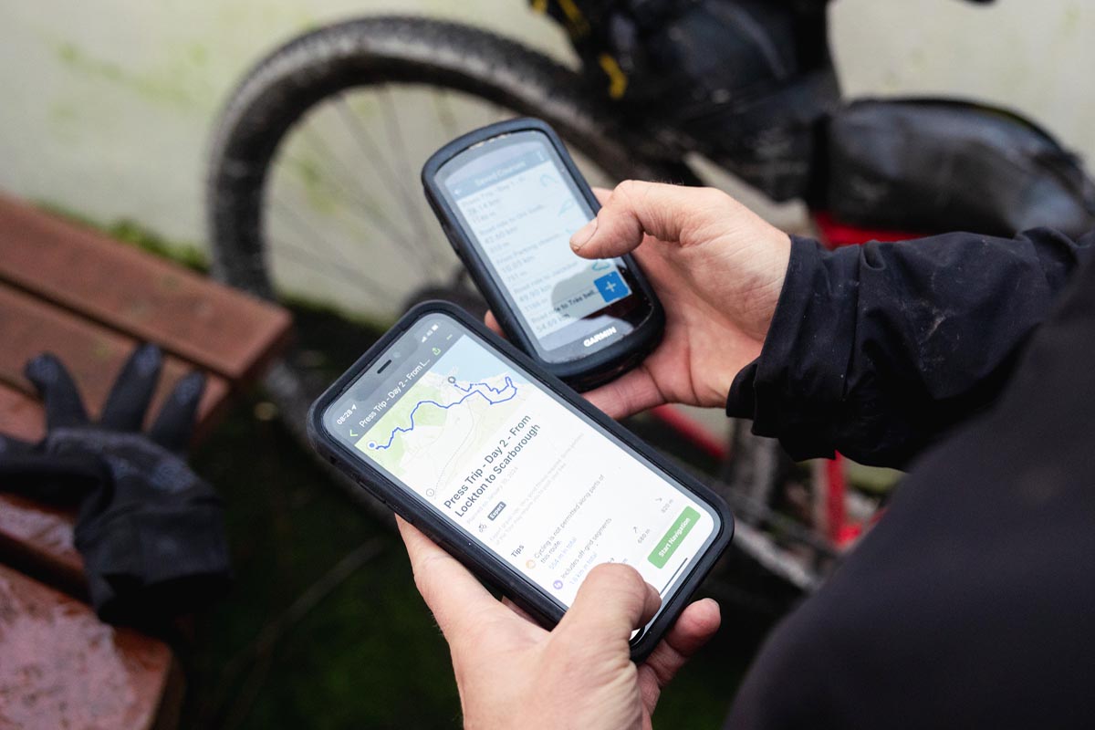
Q: Determine whether the bicycle wheel at (365, 171) is located at a distance greater than 800 mm from the camera. (yes/no)
A: yes
Q: Determine whether the spot at (433, 458) is located at a distance greater than 600 mm from the camera. (yes/no)
A: yes
Q: Determine whether the spot at (187, 496) is located at a distance greater than 400 mm from the camera. (yes/no)
A: yes
Q: Determine whether the spot at (937, 210) is located at a distance greater than 1500 mm from the camera. (yes/no)
A: no
